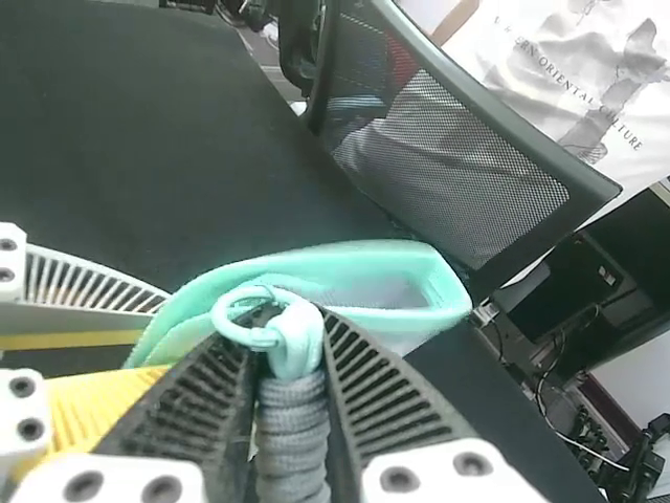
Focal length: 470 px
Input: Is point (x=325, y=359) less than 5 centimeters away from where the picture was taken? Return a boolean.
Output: False
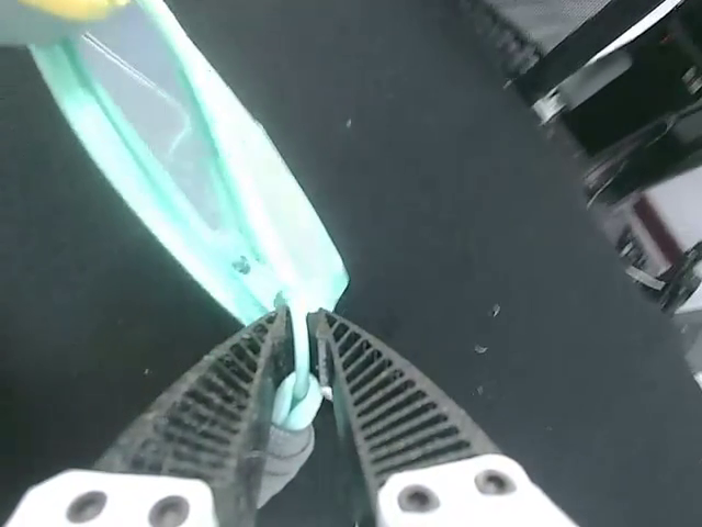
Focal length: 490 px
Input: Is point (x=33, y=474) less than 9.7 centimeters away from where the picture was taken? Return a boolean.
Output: False
